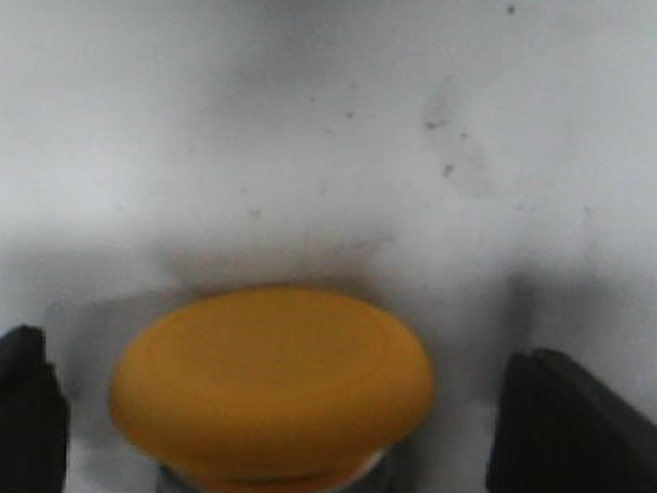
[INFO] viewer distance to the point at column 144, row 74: 11.8cm
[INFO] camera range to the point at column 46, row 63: 11.6cm
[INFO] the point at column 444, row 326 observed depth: 13.1cm
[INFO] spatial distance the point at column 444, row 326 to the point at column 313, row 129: 3.4cm
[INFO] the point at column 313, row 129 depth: 12.2cm
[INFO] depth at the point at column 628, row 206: 12.8cm
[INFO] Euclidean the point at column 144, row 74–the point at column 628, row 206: 6.9cm
